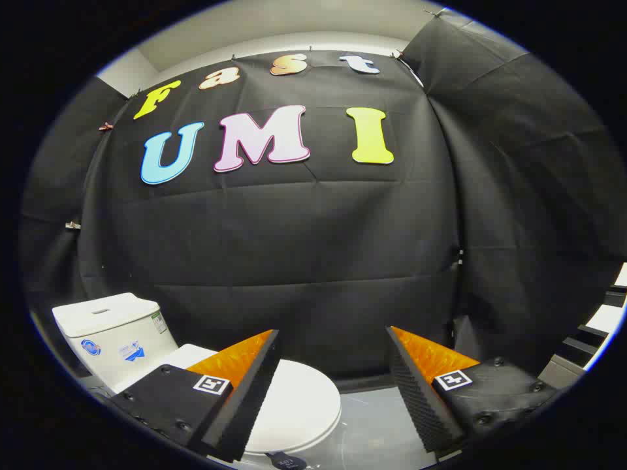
What's the camera's distance to the spot at pixel (377, 228)?
=> Approximately 0.714 metres
What's the camera's distance to the spot at pixel (326, 89)?
=> Approximately 0.703 metres
What's the camera's distance to the spot at pixel (344, 260)?
=> Approximately 0.725 metres
What's the camera's distance to the spot at pixel (428, 103)?
=> Approximately 0.678 metres
